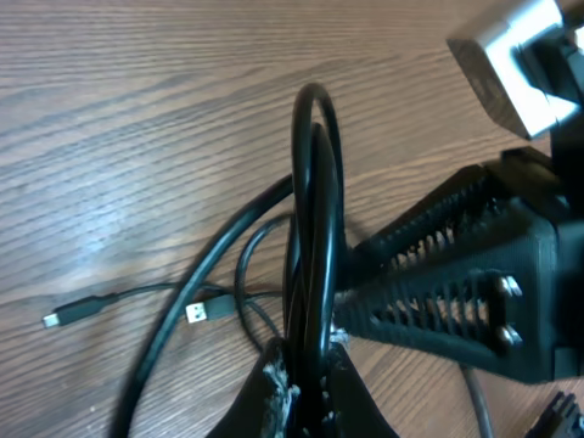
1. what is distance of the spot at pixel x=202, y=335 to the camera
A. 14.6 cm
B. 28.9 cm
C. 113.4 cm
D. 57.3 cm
B. 28.9 cm
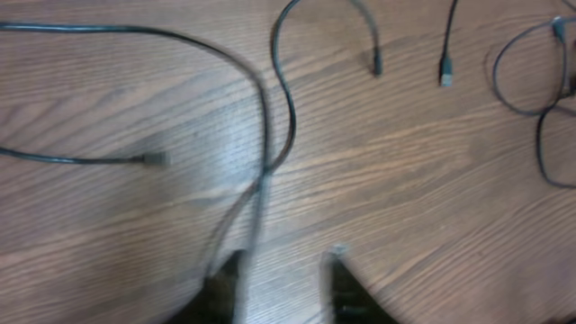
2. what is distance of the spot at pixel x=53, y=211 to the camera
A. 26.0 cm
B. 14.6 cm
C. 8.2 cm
A. 26.0 cm
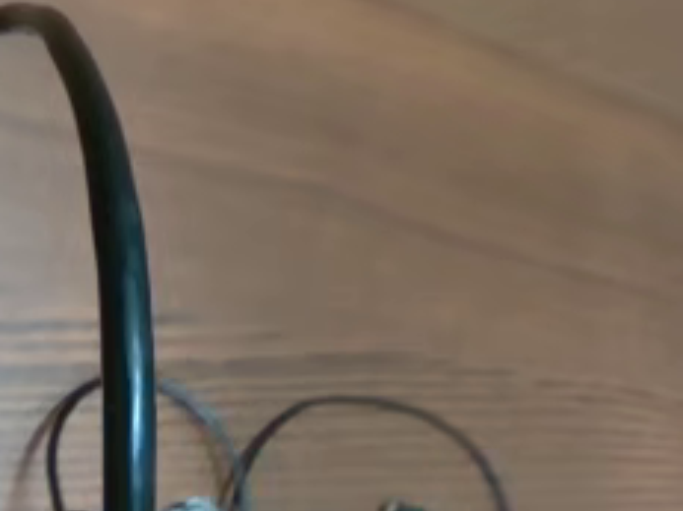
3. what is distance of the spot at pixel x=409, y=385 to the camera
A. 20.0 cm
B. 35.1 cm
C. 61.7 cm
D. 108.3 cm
C. 61.7 cm
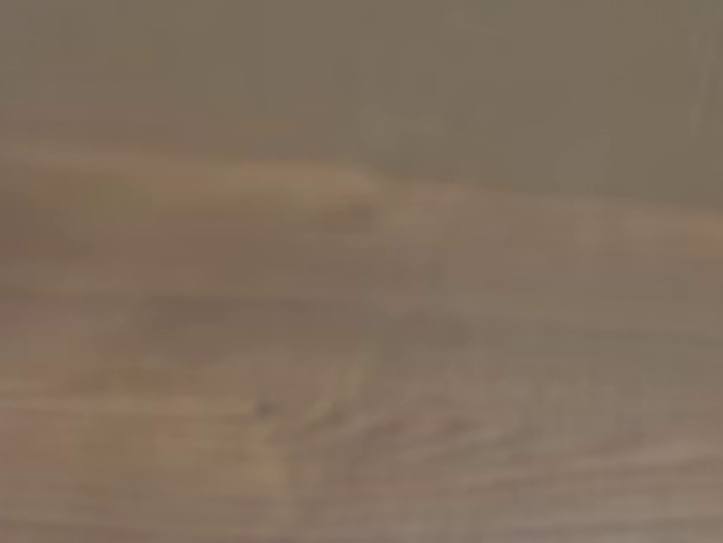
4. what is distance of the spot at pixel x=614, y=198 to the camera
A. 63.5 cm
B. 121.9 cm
A. 63.5 cm
